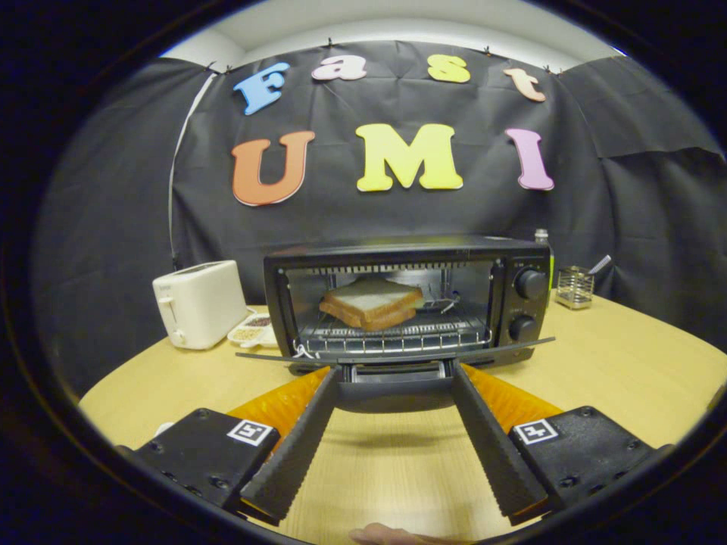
Question: Estimate the distance from the camera to the white pop-up toaster at (200, 303). Answer in a sentence.
Answer: The camera is separated from the white pop-up toaster at (200, 303) by 38.3 cm.

Question: Say which is more distant from the camera: the point at (341, 403) or the point at (525, 363). Answer in a sentence.
Answer: From the camera's viewpoint, the farther of the point at (341, 403) and the point at (525, 363) is the point at (525, 363).

Question: Estimate depth: the point at (263, 389). Answer in a sentence.
Answer: From the viewpoint of this photo, the point at (263, 389) is 28.5 cm away.

Question: What's the z-distance of the point at (528, 425) from the camera? Answer in a sentence.
Answer: The depth at the point at (528, 425) is 5.7 cm.

